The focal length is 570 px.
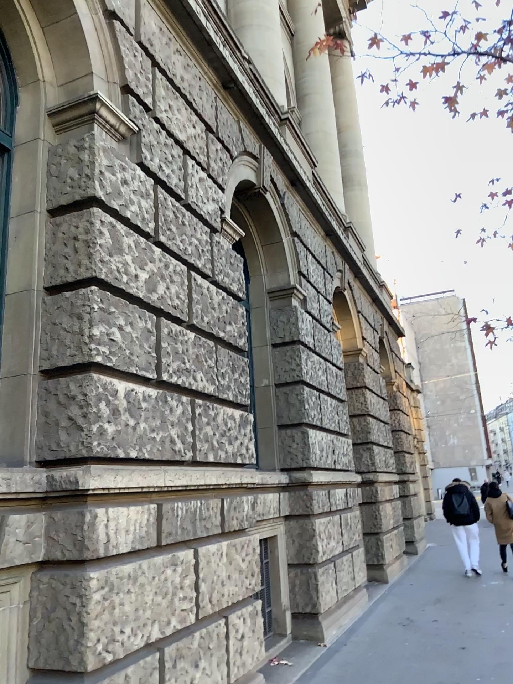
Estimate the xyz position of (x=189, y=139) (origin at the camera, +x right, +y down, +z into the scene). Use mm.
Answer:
(-552, -1648, 4773)

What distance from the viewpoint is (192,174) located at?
470 cm

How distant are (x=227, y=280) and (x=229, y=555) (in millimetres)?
2258

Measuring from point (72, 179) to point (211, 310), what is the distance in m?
1.52

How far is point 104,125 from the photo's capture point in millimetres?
3572

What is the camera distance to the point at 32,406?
3125mm

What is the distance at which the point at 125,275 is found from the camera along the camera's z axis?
11.6 ft

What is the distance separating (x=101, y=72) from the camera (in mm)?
3701

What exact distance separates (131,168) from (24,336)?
1321mm

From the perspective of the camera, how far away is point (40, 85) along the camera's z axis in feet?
12.2

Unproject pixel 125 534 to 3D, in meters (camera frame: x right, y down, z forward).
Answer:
(-0.72, 1.11, 3.17)

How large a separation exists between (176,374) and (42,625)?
166 cm

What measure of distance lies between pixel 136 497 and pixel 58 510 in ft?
1.50

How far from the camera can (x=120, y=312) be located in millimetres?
3457

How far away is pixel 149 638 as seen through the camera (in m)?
3.17

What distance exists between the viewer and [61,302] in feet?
10.7

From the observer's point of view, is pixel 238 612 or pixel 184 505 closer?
pixel 184 505

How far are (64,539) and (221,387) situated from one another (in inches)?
72.9

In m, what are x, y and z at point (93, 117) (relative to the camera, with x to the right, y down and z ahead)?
(-1.03, -1.38, 3.60)
